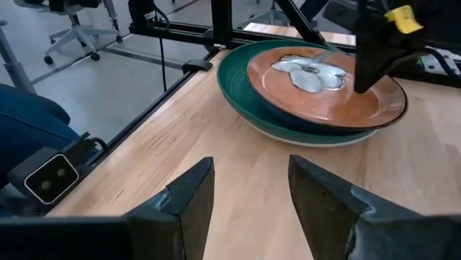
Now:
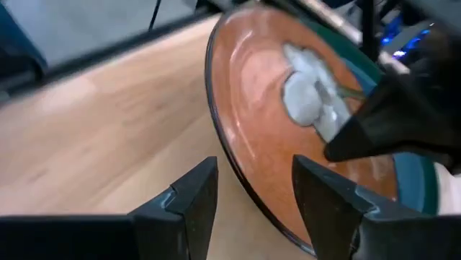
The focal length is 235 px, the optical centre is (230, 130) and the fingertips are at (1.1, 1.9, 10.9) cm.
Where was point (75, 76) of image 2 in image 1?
[123, 142]
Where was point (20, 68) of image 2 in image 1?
[94, 149]
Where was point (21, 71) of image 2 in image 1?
[96, 149]
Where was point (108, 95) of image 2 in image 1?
[143, 145]
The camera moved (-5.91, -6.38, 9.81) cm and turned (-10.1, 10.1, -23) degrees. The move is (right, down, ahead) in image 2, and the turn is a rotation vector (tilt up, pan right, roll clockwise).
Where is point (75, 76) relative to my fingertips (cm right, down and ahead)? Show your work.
In image 1: (123, 142)
Lens distortion: small
With the camera's turn undone = (123, 142) rotated by (10.1, -10.1, 23) degrees = (79, 43)
Parallax in y = 43 - 76 = -33 px
Pixels from centre = 43 - 130 = -87 px
Depth = (focal length × move down - pixels from centre × move ahead) / parallax = (235 × (-6.38) - (-87) × 9.81) / (-33) = (-1499.3 - (-853.47)) / (-33) = -645.83 / (-33) = 19.6 cm
Right of the camera = (x - centre x) × depth / focal length = (75 - 230) × 19.6 / 235 = -12.9 cm
Down from the camera = (y - centre y) × depth / focal length = (76 - 130) × 19.6 / 235 = -4.5 cm
Offset = (right, down, depth) - fingertips = (-12.9, -4.5, 19.6) - (1.1, 1.9, 10.9) = (-14.0, -6.4, 8.7) cm
If I closed now, would that point be between the fingertips? no
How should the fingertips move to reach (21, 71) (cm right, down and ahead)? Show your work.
In image 1: (96, 149)
Lens distortion: small
With the camera's turn undone = (96, 149) rotated by (10.1, -10.1, 23) degrees = (44, 37)
Parallax in y = 37 - 71 = -34 px
Pixels from centre = 37 - 130 = -93 px
Depth = (focal length × move down - pixels from centre × move ahead) / parallax = (235 × (-6.38) - (-93) × 9.81) / (-34) = (-1499.3 - (-912.33)) / (-34) = -586.97 / (-34) = 17.3 cm
Right of the camera ≈ -15.6 cm
Down from the camera ≈ -4.4 cm
Offset = (right, down, depth) - fingertips = (-15.6, -4.4, 17.3) - (1.1, 1.9, 10.9) = (-16.7, -6.3, 6.4) cm
If I closed now, would that point be between the fingertips? no
